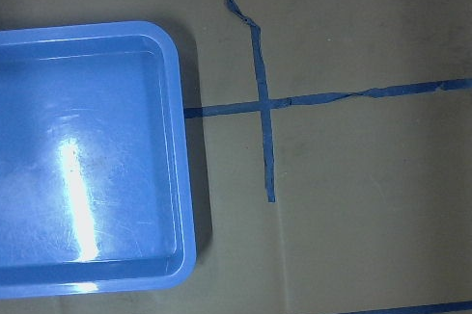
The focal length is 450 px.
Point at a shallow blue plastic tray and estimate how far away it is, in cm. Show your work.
Position in the image: (65, 184)
Edges: (52, 28), (68, 292)
Size in pixels = √((68 - 52)² + (292 - 28)²) = 264 px
True size ≈ 26.2 cm
Depth = focal length · true size / size in pixels = 450 · 26.2 / 264 = 44.7 cm
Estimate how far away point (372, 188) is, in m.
0.470
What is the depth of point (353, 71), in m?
0.451
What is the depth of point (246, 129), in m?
0.461
